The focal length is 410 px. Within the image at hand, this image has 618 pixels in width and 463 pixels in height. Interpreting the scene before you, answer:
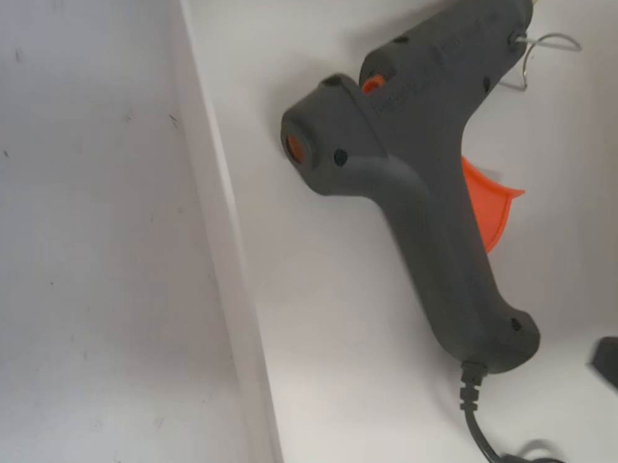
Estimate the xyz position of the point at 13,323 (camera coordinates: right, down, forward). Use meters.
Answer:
(-0.111, 0.032, 0.145)

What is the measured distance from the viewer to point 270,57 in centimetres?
20.4

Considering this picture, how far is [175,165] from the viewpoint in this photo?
18.2cm

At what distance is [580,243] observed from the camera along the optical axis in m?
0.25

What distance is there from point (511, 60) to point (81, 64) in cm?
20.0

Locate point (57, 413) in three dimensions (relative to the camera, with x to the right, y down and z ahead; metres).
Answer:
(-0.095, 0.065, 0.144)

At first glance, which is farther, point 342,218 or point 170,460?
point 342,218

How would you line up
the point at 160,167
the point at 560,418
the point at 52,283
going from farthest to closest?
the point at 560,418
the point at 160,167
the point at 52,283

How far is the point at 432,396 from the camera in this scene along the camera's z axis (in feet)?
0.66

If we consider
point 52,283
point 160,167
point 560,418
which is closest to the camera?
point 52,283

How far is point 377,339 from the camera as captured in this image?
0.647ft

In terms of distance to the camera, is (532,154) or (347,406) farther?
(532,154)

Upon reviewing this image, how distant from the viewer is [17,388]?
141 mm

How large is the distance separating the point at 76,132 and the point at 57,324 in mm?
73

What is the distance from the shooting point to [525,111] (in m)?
0.25

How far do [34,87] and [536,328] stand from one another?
9.37 inches

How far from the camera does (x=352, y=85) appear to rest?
0.580 feet

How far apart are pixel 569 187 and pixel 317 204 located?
0.515 ft

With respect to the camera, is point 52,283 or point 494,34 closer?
point 52,283

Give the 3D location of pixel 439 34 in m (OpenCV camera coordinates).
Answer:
(0.057, -0.080, 0.200)

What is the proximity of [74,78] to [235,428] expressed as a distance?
0.15 meters

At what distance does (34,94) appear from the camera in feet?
0.55

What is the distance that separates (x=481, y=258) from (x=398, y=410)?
76 millimetres
